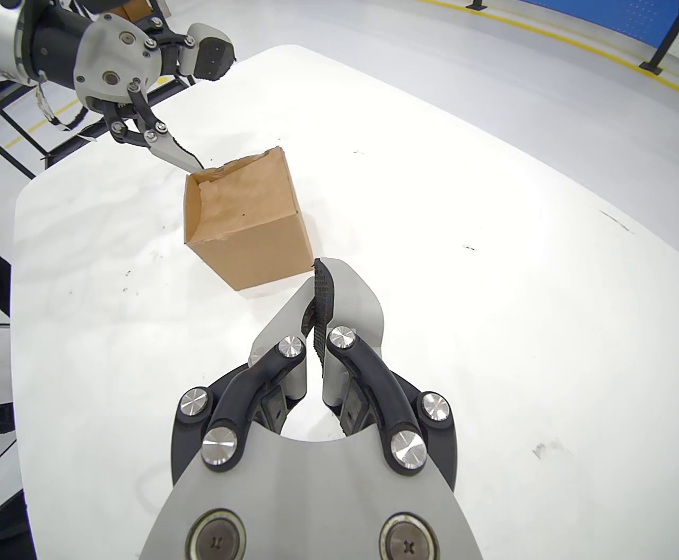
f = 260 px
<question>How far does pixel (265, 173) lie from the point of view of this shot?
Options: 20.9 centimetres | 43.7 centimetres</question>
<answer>20.9 centimetres</answer>
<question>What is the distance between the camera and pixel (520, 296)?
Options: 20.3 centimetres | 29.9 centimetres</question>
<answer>20.3 centimetres</answer>
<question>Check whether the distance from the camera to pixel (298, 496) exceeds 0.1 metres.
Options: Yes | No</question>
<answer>No</answer>
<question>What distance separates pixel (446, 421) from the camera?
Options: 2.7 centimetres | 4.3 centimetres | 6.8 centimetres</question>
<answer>6.8 centimetres</answer>
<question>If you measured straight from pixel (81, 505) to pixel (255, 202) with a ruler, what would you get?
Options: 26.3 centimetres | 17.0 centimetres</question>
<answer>26.3 centimetres</answer>
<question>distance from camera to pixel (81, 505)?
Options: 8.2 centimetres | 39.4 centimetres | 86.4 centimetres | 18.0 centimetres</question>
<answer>18.0 centimetres</answer>
